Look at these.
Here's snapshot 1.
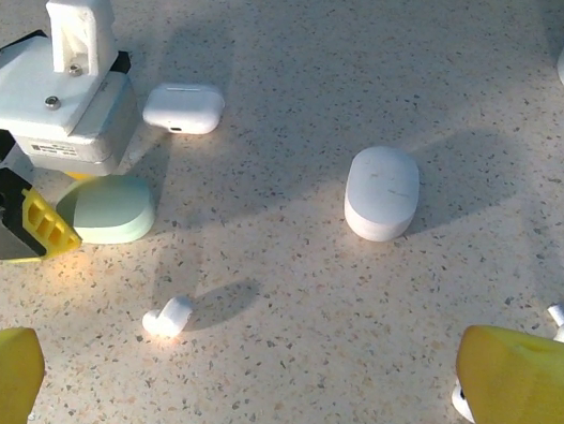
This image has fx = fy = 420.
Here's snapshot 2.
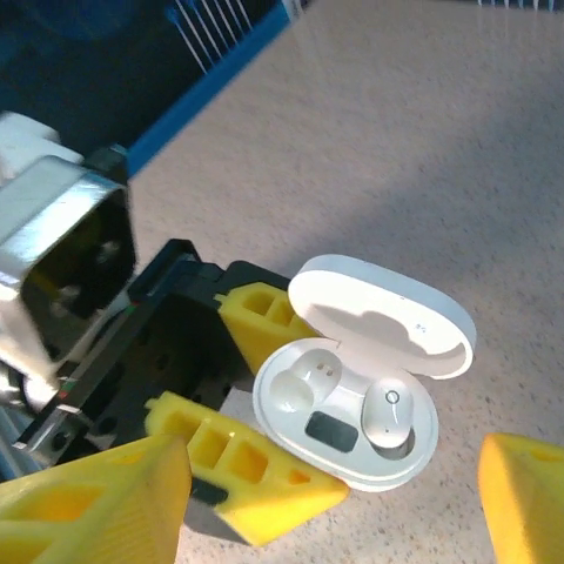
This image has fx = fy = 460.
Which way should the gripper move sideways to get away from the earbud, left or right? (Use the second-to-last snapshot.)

right

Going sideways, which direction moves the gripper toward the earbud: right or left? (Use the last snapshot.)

right

